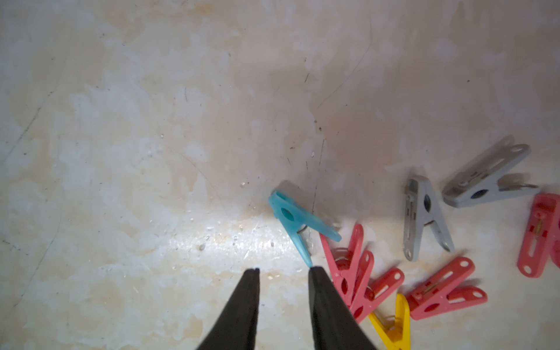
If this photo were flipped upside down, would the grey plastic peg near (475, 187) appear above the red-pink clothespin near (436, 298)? no
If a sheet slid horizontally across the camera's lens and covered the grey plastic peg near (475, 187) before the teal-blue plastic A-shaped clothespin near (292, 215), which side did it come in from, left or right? right
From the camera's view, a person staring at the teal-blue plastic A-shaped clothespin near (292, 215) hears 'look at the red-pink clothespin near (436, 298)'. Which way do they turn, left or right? right
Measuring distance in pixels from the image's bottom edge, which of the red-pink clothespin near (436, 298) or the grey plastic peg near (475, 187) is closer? the red-pink clothespin
